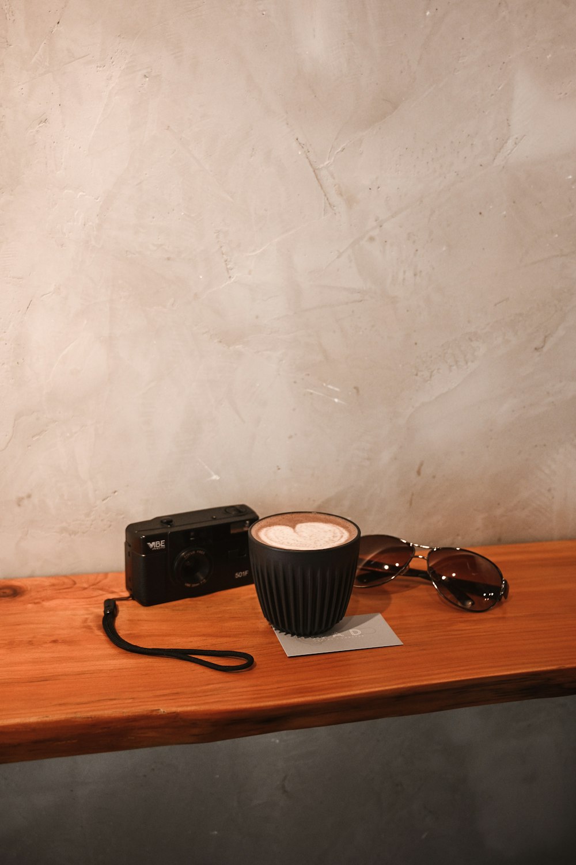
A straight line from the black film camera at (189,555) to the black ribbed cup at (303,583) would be 11.5 cm long.
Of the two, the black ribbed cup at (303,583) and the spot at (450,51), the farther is the spot at (450,51).
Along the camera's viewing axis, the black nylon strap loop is 55.5 cm out.
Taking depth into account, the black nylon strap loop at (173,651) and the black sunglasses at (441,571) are 24.6 cm apart.
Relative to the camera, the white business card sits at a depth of 58.5 cm.
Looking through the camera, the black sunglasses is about 66.3 cm away.
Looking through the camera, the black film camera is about 62.6 cm away.
